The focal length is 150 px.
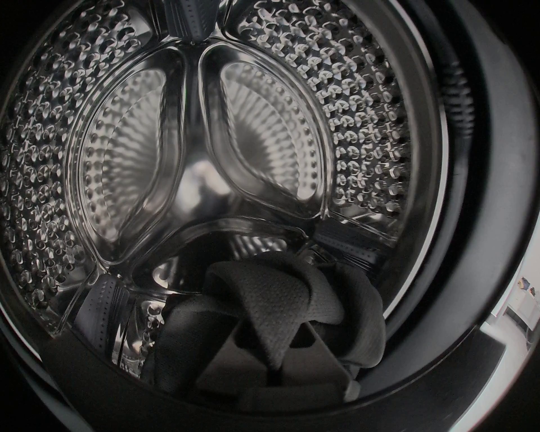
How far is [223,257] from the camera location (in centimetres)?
24.6

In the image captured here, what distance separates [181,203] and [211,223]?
0.056m

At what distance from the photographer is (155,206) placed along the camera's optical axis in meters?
0.182

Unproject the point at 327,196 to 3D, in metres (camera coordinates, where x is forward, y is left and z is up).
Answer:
(0.313, -0.130, 0.043)

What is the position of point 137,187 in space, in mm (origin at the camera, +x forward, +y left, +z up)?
(160, 186, 40)

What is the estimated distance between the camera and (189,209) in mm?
205

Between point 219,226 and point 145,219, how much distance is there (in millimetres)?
119

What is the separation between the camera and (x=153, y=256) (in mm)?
199

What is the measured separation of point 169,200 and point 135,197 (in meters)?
0.054

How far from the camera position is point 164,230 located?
200 mm

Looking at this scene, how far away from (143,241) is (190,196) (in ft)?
0.375

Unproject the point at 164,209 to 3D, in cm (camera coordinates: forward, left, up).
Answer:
(18.9, 15.6, 0.9)

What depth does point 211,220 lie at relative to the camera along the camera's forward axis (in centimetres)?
22.7

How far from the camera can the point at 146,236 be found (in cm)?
19.2

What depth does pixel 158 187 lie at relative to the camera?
0.174 m

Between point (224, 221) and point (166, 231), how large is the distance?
0.096 metres

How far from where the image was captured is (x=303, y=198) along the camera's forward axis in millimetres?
300
